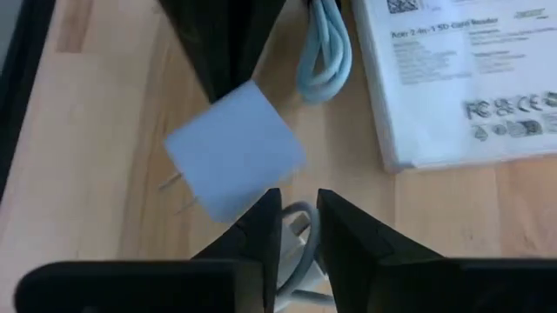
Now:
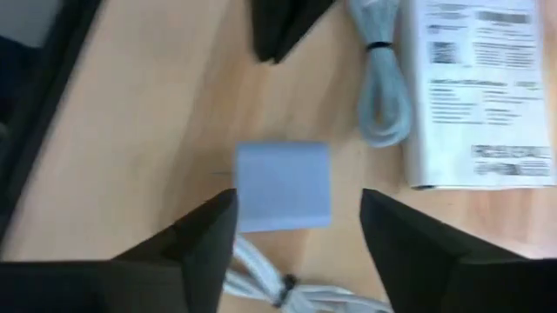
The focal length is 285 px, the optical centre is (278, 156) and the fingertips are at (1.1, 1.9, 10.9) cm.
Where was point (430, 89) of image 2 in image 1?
[393, 44]
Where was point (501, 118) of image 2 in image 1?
[499, 63]
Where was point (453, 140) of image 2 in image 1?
[432, 102]
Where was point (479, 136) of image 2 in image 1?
[470, 90]
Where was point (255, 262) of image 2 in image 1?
out of view
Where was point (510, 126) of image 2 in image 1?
[516, 73]
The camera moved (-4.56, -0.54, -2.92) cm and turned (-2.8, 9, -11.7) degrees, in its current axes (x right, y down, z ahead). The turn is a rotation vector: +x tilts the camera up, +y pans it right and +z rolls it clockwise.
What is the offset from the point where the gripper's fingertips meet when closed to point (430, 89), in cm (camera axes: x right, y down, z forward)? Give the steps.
In image 1: (393, 44)
Lens distortion: small
Corrected for the turn = (393, 44) rotated by (2.8, -9, 11.7) degrees = (366, 55)
Parallax in x = 366 - 430 = -64 px
Pixels from centre = 366 - 278 = 88 px
Depth = (focal length * move right - pixels from centre * move ahead) / parallax = (285 * (-4.56) - 88 * (-2.92)) / (-64) = (-1299.6 - (-256.96)) / (-64) = -1042.64 / (-64) = 16.3 cm
Right of the camera = (x - centre x) * depth / focal length = (430 - 278) * 16.3 / 285 = 8.7 cm
Down from the camera = (y - centre y) * depth / focal length = (89 - 156) * 16.3 / 285 = -3.8 cm
Offset = (right, down, depth) - fingertips = (8.7, -3.8, 16.3) - (1.1, 1.9, 10.9) = (7.6, -5.7, 5.4) cm
Is that point where the fingertips would close? no
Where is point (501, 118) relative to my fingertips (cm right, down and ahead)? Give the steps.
In image 1: (499, 63)
Lens distortion: small
Corrected for the turn = (499, 63) rotated by (2.8, -9, 11.7) degrees = (451, 96)
Parallax in x = 451 - 501 = -50 px
Pixels from centre = 451 - 278 = 173 px
Depth = (focal length * move right - pixels from centre * move ahead) / parallax = (285 * (-4.56) - 173 * (-2.92)) / (-50) = (-1299.6 - (-505.16)) / (-50) = -794.44 / (-50) = 15.9 cm
Right of the camera: about 12.6 cm
Down from the camera: about -2.2 cm
Offset = (right, down, depth) - fingertips = (12.6, -2.2, 15.9) - (1.1, 1.9, 10.9) = (11.5, -4.1, 5.0) cm
Is that point where the fingertips would close? no
